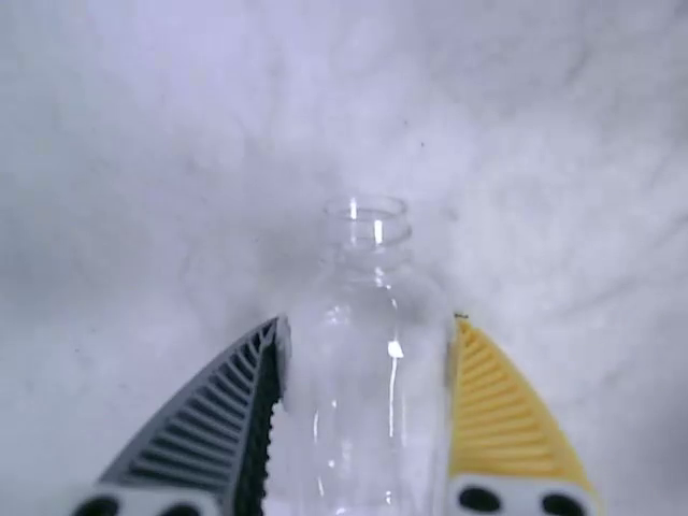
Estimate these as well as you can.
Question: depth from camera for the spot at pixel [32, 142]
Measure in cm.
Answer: Roughly 12.4 cm

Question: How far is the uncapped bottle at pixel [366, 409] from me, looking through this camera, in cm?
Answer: Roughly 13.5 cm

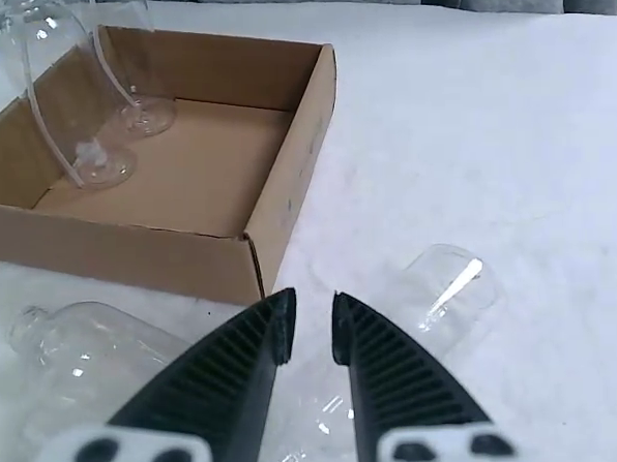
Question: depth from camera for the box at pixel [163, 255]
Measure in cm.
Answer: Roughly 20.8 cm

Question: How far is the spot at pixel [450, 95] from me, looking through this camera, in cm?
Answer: Roughly 33.2 cm

